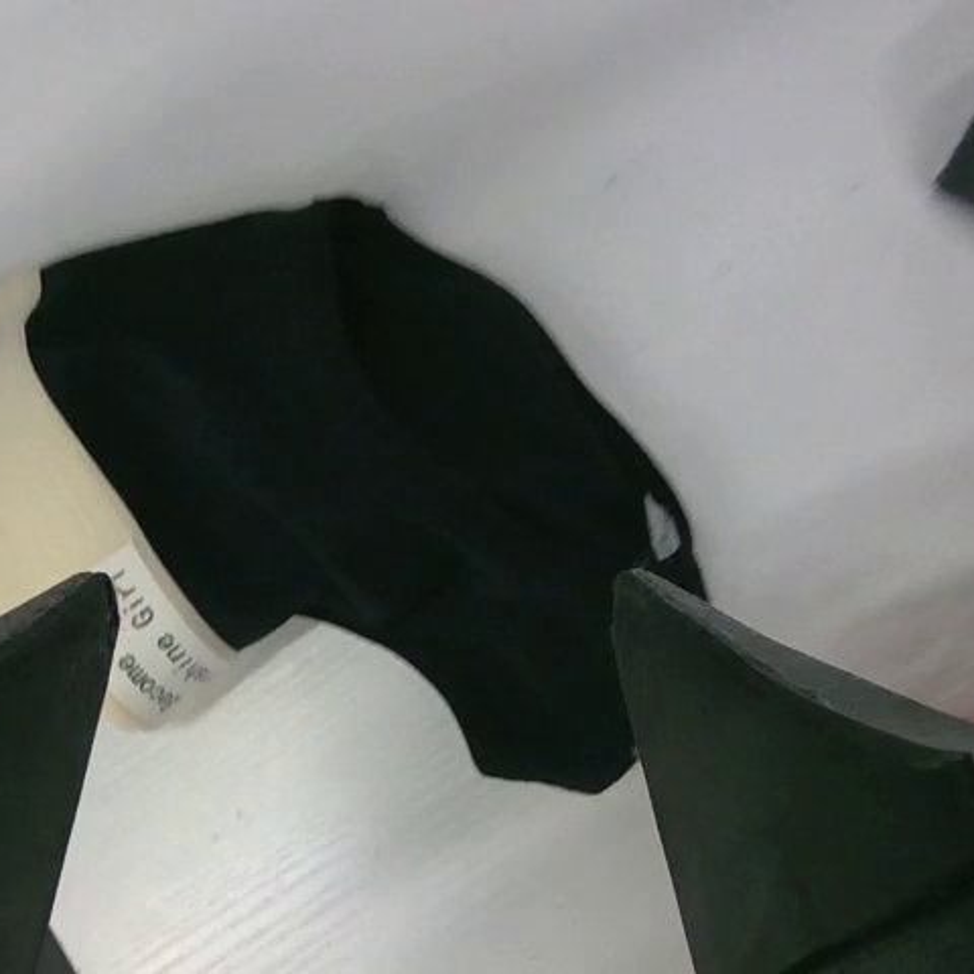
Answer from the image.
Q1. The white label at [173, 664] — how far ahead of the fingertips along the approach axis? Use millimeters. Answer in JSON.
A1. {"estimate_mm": 32}

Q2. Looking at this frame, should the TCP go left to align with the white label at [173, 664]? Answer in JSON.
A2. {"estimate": true}

